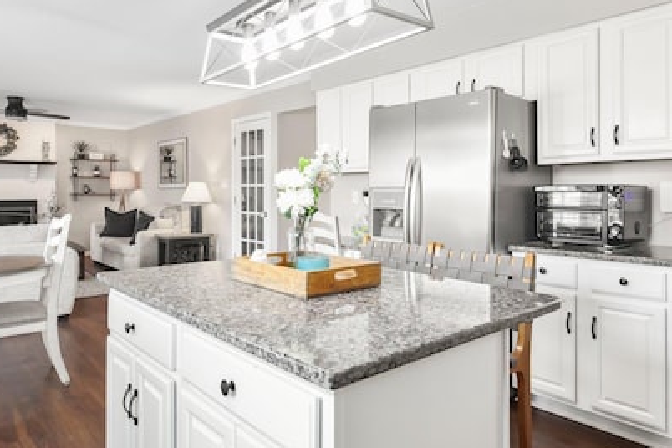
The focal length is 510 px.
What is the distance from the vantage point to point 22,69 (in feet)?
16.4

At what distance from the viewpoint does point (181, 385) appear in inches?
55.4

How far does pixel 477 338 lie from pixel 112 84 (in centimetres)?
564

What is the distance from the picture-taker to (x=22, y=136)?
26.6ft

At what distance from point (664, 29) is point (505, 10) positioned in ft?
3.07

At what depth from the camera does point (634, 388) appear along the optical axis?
2.43 metres

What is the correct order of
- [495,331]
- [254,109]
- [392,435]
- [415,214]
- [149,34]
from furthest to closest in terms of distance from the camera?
1. [254,109]
2. [149,34]
3. [415,214]
4. [495,331]
5. [392,435]

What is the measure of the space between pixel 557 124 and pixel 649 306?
113cm

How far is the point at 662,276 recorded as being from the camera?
2.30 meters

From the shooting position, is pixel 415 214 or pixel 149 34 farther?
pixel 149 34

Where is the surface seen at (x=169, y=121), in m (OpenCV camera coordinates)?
(-2.72, -1.68, 8.09)

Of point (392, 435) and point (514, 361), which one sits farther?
point (514, 361)

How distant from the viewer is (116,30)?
12.2ft

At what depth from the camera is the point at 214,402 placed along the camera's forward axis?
1.26 meters

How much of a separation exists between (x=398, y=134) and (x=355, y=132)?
87cm

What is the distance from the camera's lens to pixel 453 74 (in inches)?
134

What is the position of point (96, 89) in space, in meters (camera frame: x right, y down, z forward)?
(-2.92, -1.64, 5.98)

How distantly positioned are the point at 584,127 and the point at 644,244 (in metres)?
0.71

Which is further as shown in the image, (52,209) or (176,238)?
(52,209)

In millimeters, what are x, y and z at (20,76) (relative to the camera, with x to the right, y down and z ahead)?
(-3402, -1598, 5277)

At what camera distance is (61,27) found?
11.9 ft

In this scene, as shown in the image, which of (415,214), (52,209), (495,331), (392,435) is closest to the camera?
(392,435)

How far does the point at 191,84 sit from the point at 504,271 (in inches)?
185
